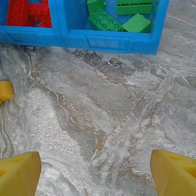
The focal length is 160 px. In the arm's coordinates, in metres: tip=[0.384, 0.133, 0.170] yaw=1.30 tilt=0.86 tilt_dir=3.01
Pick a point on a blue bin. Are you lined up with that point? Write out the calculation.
Blue bin: pixel (97, 41)
Going straight down, the gripper lands at: (113, 163)
Error right in the image: about -0.009 m
Error up in the image: about 0.177 m
Image right, in the arm's axes = (cos(yaw), sin(yaw)) = (cos(1.30), sin(1.30)) = (0.267, 0.964)
Image up, in the arm's axes = (-sin(yaw), cos(yaw)) = (-0.964, 0.267)
Move = error right * image right + error up * image up = -0.009 * (0.267, 0.964) + 0.177 * (-0.964, 0.267) = (-0.173, 0.039) m
New position = tip + move = (0.384, 0.133) + (-0.173, 0.039) = (0.211, 0.172) m
Length of the move = sqrt((-0.173)^2 + 0.039^2) = 0.177 m
Lined up (within 0.02 m)? 0.177 >= 0.02, so no
